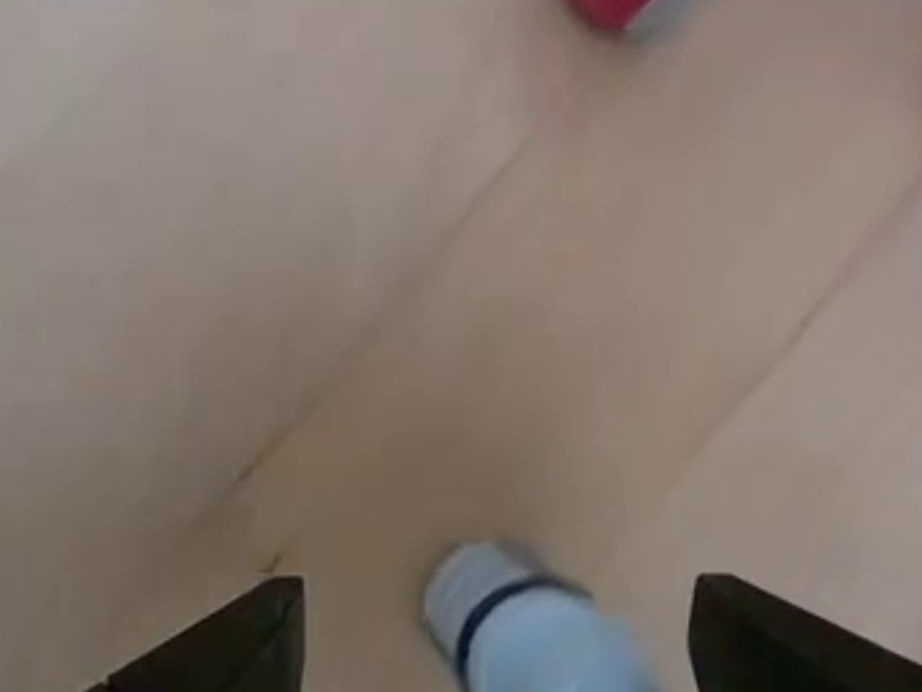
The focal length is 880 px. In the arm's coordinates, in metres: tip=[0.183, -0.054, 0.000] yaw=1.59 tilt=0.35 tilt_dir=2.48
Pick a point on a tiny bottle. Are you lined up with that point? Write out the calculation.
Tiny bottle: pixel (559, 682)
Where the gripper would land: (471, 616)
Error right in the image ≈ 0.001 m
Error up in the image ≈ -0.001 m
Image right, in the arm's axes = (cos(yaw), sin(yaw)) = (cos(1.59), sin(1.59)) = (-0.019, 1.000)
Image up, in the arm's axes = (-sin(yaw), cos(yaw)) = (-1.000, -0.019)
Move = error right × image right + error up × image up = 0.001 × (-0.019, 1.000) + (-0.001) × (-1.000, -0.019) = (0.001, 0.001) m
Target = tip + move = (0.183, -0.054) + (0.001, 0.001) = (0.184, -0.053) m
Distance to move = √(0.001² + 0.001²) = 0.001 m
Lined up (within 0.02 m)? 0.001 < 0.02, so yes
